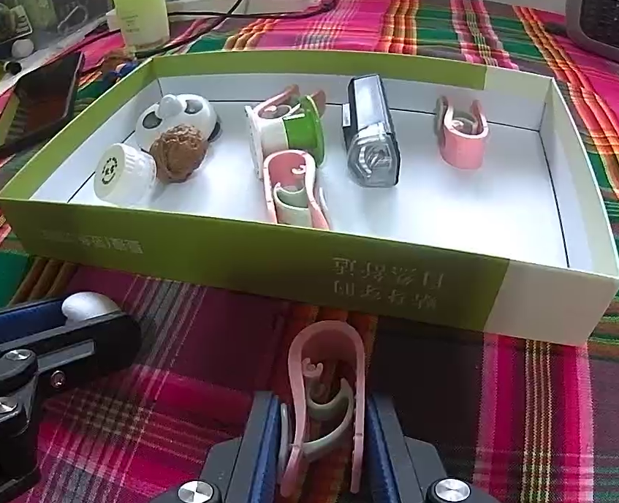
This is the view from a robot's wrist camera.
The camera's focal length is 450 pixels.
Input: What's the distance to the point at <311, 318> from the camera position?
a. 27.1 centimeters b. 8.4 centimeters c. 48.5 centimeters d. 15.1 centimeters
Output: d
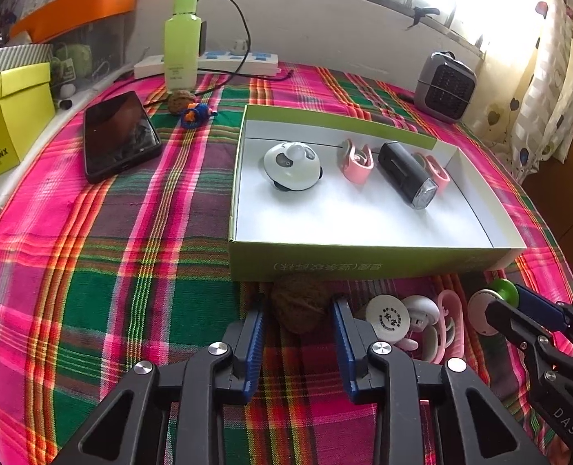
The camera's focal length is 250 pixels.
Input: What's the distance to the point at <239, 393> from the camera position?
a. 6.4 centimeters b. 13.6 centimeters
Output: a
